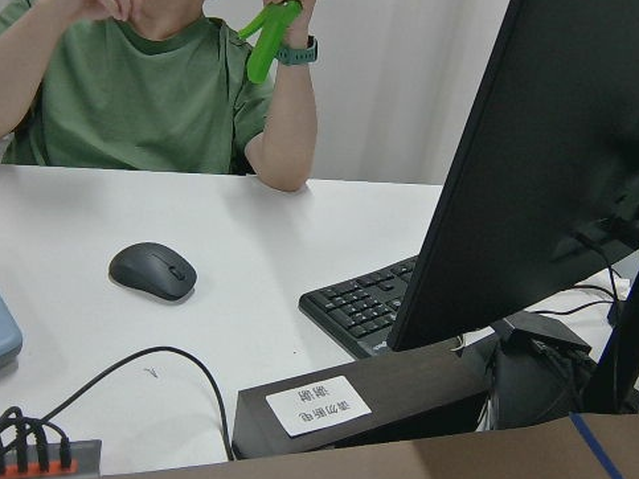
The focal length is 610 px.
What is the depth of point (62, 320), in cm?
65.6
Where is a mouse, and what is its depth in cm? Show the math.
Location: (147, 266)
Edges: (115, 256), (195, 282)
Size in pixels = √((195 − 115)² + (282 − 256)²) = 84 px
True size ≈ 10.0 cm
Depth = focal length × true size ÷ size in pixels = 610 × 10.0 ÷ 84 = 72.6 cm
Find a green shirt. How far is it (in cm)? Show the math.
Location: (126, 101)
Edges: (135, 168), (141, 35)
Size in pixels = √((141 − 135)² + (168 − 35)²) = 133 px
True size ≈ 21.8 cm
Depth = focal length × true size ÷ size in pixels = 610 × 21.8 ÷ 133 = 100.0 cm
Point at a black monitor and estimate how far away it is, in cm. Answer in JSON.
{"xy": [619, 57], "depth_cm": 46.0}
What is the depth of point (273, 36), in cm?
83.3
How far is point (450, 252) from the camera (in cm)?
46.1
